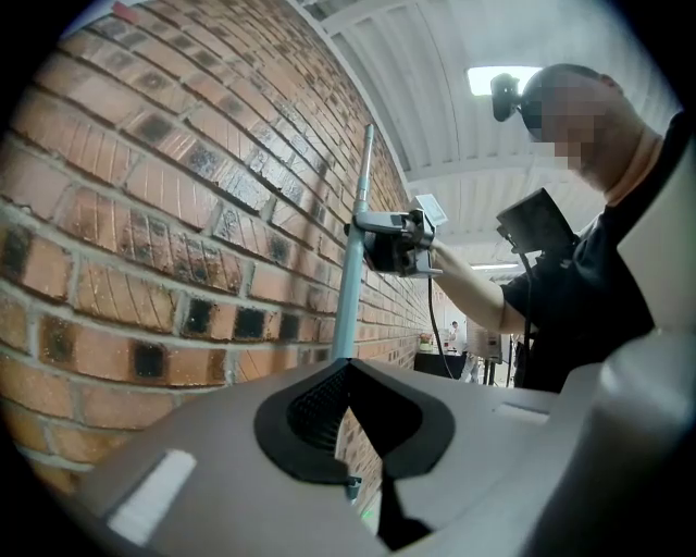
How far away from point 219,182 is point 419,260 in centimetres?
33.1

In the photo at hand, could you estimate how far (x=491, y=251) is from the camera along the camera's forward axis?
2833mm

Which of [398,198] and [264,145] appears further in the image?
[398,198]

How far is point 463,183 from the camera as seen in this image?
5.210 ft

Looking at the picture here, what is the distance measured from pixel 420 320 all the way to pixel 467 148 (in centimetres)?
190.1

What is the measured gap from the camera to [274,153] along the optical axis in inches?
9.57

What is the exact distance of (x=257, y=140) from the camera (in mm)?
211

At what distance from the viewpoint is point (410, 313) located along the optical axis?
118.8 centimetres

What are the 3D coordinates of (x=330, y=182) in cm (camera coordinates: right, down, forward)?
(-4.6, -24.8, 38.8)

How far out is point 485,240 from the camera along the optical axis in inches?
93.64

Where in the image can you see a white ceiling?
[435,65]

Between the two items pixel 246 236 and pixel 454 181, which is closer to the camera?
pixel 246 236

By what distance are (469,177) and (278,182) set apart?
202.0 centimetres

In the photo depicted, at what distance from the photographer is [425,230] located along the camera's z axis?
0.845 feet

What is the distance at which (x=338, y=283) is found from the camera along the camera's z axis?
1.318 feet

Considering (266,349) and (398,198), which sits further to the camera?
(398,198)

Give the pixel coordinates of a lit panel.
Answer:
[481, 82]

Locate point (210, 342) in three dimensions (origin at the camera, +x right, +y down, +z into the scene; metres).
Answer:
(-0.168, 0.079, 0.158)

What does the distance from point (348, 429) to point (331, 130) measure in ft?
3.056
